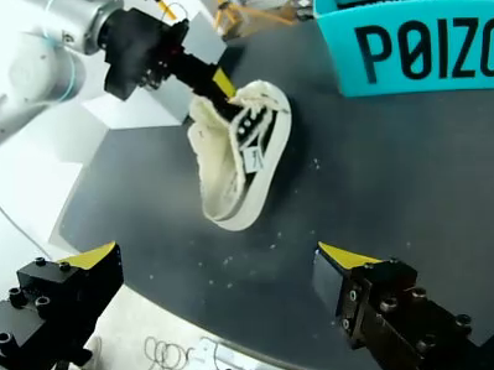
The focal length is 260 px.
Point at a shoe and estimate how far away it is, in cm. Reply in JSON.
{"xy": [237, 155], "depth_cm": 34.0}
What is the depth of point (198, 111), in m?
0.39
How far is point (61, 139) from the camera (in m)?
1.46
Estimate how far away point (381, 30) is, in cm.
25.6
